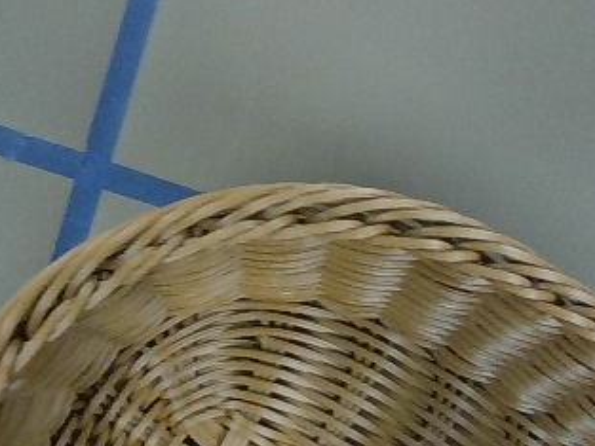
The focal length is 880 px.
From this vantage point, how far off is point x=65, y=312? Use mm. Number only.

237

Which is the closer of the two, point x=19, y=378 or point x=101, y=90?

point x=19, y=378

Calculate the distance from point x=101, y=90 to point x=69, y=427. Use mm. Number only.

115

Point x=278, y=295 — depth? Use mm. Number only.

295

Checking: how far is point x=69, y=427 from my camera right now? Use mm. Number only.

293

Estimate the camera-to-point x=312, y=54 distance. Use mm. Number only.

313

